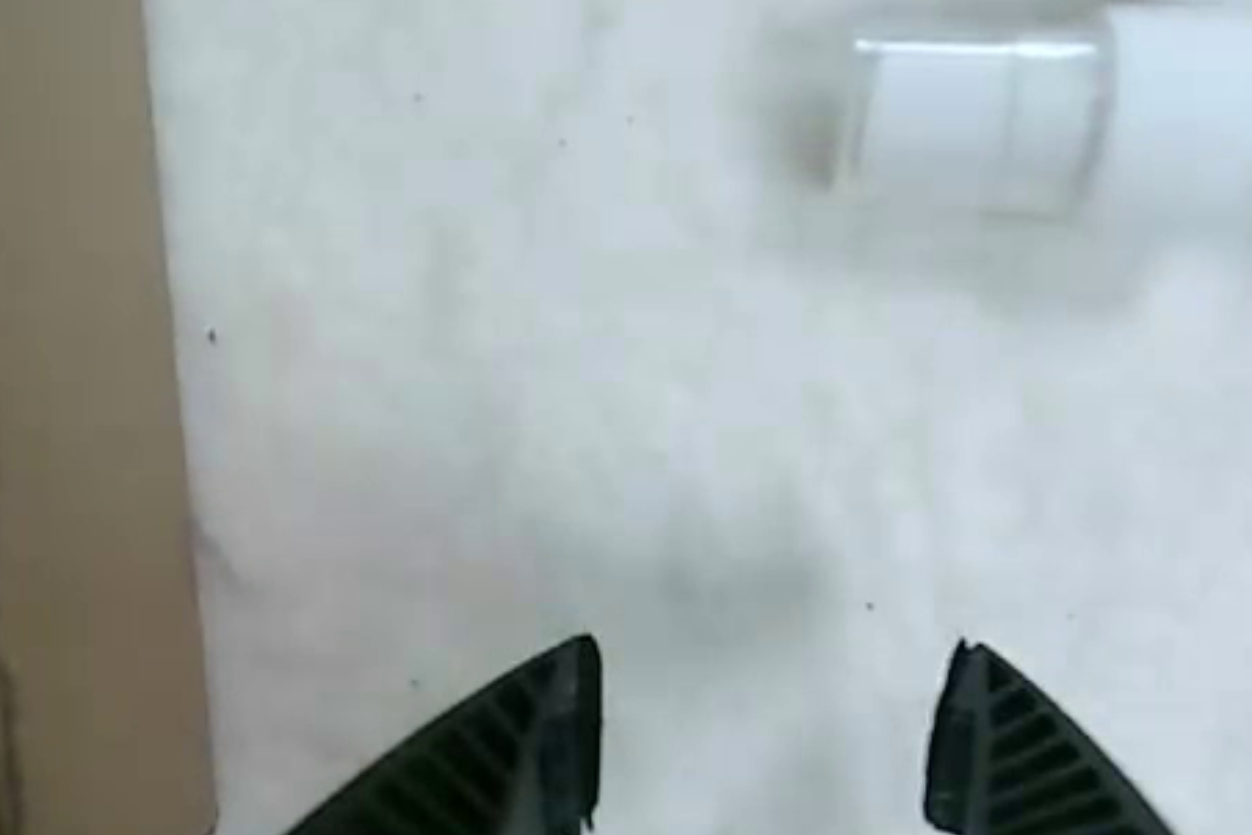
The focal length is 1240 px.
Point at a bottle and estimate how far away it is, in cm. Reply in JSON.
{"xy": [1145, 117], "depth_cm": 11.7}
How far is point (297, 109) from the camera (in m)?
0.134
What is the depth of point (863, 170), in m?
0.124
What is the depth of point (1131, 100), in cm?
11.7
